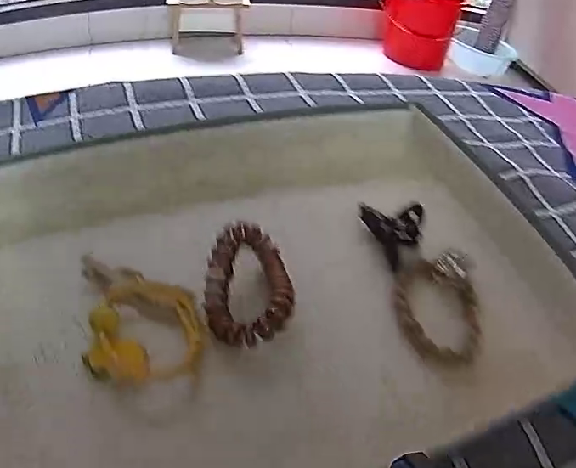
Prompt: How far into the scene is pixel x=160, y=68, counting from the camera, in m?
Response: Its depth is about 1.651 metres.

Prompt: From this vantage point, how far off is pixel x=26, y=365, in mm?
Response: About 192 millimetres from the camera.

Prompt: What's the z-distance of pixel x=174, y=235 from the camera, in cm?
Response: Roughly 26.1 centimetres.

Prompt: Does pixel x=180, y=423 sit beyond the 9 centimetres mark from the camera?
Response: yes

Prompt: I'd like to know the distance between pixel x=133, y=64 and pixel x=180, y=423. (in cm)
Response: approx 168.8 centimetres

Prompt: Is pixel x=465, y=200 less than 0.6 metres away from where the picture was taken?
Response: yes

